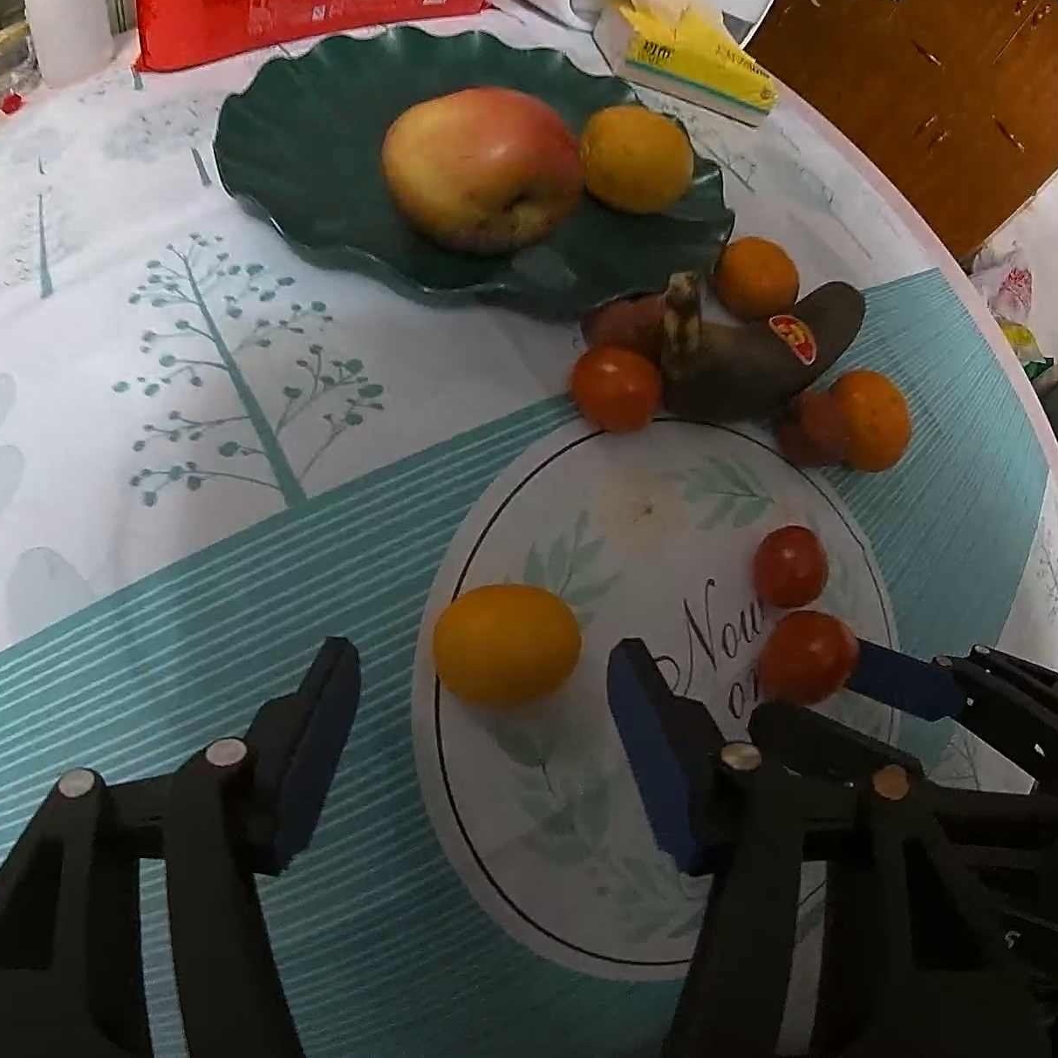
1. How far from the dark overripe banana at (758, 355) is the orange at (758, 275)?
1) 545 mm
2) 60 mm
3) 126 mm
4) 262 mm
2)
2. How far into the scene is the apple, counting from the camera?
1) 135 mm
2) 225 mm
1)
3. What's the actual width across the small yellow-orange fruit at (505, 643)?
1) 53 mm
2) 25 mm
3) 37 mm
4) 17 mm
3)
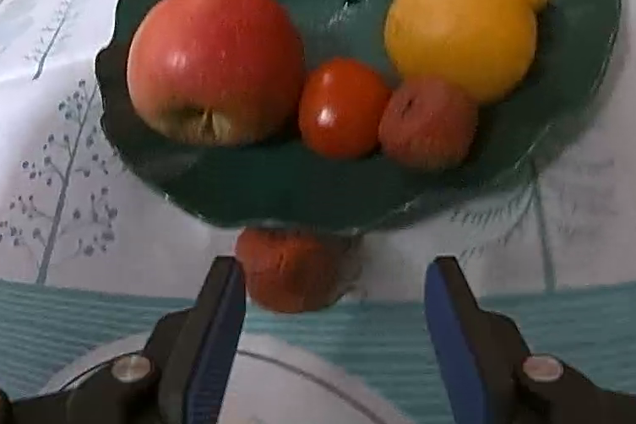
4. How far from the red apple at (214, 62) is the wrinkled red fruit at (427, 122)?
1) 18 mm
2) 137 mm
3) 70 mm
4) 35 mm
3)
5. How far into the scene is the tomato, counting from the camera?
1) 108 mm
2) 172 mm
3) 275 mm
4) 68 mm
2)
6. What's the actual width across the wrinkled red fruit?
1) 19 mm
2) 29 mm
2)
